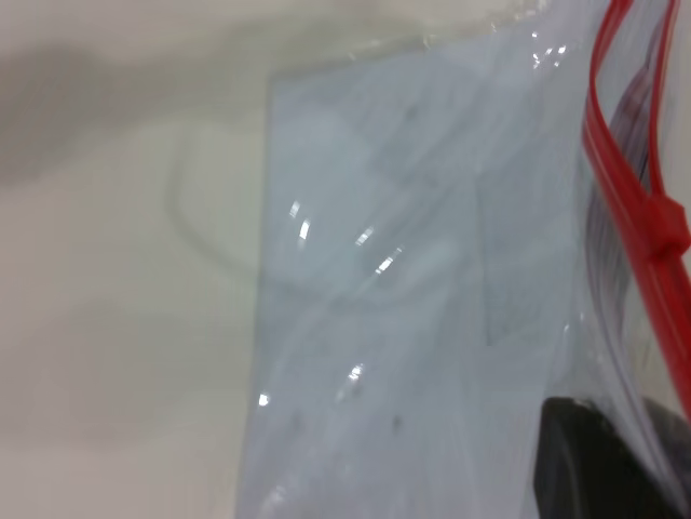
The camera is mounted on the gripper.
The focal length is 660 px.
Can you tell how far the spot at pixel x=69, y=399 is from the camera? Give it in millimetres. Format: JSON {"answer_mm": 325}
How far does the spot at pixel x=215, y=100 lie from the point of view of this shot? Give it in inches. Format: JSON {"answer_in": 15.5}
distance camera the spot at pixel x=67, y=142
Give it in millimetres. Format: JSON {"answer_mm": 414}
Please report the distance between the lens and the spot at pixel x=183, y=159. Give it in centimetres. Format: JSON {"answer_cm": 37.8}
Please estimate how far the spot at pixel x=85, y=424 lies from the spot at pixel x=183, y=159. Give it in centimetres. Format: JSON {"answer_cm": 15.4}
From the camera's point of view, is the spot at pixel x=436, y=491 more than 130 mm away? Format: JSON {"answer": true}
